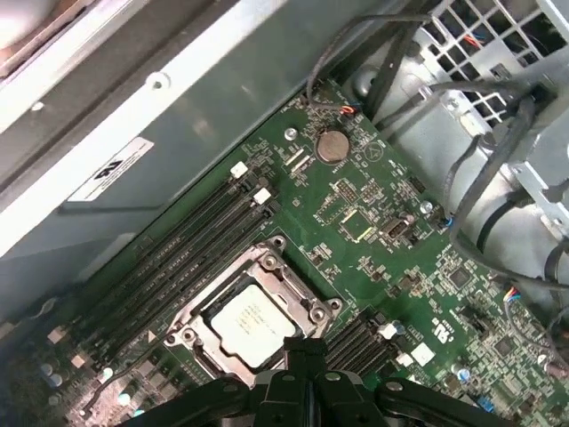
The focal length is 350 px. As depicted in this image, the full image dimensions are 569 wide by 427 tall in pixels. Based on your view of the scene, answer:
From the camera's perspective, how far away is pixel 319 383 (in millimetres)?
109

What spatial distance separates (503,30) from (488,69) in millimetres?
29

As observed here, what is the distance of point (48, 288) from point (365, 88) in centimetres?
23.3

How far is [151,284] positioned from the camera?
0.228 m

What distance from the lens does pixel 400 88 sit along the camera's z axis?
248 millimetres

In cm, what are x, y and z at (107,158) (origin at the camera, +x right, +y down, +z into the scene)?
(-4.0, -1.3, 7.8)

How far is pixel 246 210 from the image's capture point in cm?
22.4

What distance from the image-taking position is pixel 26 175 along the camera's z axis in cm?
7.7

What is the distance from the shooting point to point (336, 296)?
0.235m

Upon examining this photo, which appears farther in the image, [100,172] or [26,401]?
[26,401]

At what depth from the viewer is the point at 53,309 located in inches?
8.69

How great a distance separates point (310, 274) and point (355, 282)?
0.100ft

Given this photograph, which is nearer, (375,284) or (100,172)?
(100,172)

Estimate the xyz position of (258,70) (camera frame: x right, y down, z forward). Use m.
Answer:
(-0.011, -0.059, 0.141)

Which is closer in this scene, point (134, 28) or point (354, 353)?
point (134, 28)

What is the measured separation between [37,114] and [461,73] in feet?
0.777

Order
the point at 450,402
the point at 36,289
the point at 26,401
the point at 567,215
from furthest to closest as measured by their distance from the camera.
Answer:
the point at 26,401 > the point at 36,289 > the point at 567,215 > the point at 450,402

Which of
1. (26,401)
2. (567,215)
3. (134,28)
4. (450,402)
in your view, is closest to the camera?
(134,28)

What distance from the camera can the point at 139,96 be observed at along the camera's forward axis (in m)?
0.077

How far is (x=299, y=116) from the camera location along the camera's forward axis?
22.8 cm

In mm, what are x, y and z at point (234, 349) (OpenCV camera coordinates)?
(-32, 85, 226)

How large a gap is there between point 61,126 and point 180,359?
0.637ft

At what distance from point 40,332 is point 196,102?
0.202 m
